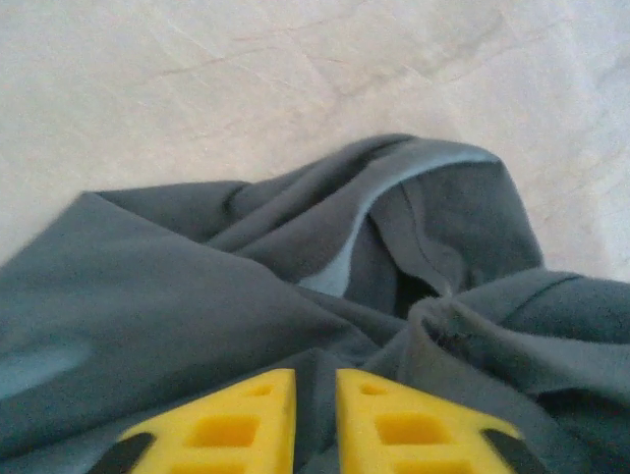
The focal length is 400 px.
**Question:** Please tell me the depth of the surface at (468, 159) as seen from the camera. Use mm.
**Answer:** The camera is 210 mm from the surface at (468, 159).

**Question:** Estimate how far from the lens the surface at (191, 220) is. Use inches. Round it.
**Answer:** About 7 in.

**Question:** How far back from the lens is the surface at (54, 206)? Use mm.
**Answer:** Close to 161 mm.

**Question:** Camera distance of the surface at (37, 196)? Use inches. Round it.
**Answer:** 6 in from the camera.

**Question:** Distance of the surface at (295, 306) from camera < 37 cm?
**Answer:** Yes.

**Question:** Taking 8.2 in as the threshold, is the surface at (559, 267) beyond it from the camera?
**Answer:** Yes.

